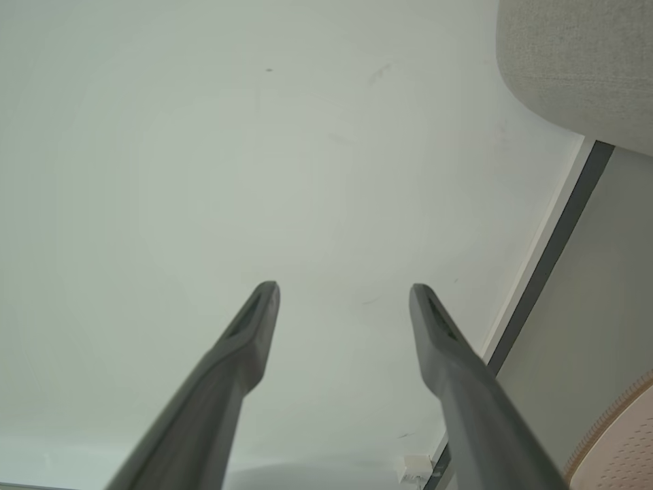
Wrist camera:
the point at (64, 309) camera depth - 0.714 m
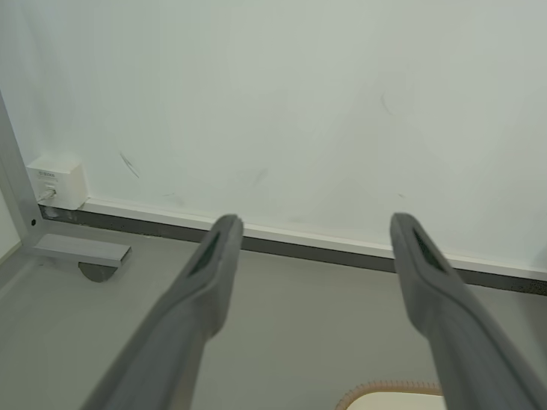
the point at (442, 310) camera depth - 0.074 m
